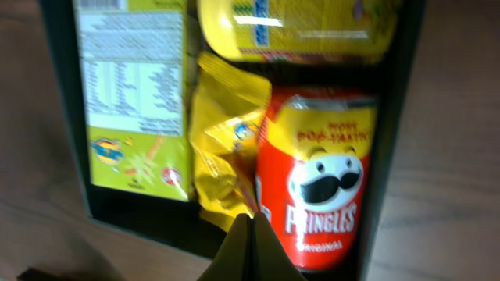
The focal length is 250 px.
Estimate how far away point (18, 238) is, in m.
0.439
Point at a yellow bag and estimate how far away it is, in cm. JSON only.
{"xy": [233, 92], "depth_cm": 14.9}
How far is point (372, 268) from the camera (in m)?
0.207
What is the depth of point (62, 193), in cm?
34.2
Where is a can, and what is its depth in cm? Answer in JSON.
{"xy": [318, 125], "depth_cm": 12.9}
